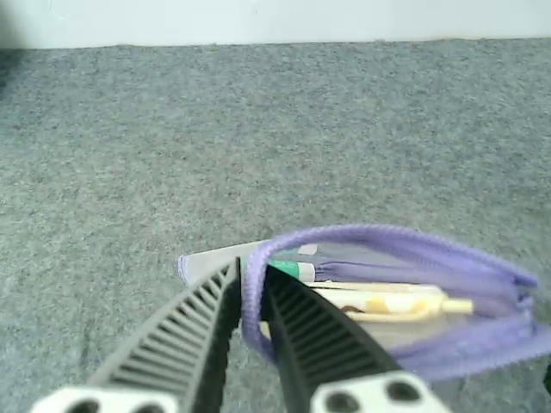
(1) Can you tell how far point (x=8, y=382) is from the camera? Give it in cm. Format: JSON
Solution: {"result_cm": 26.9}
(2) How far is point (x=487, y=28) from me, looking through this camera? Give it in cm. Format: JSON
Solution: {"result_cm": 51.8}
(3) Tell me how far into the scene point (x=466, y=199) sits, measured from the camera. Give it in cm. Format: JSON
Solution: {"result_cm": 38.2}
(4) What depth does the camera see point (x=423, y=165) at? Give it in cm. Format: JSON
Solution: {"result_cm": 40.1}
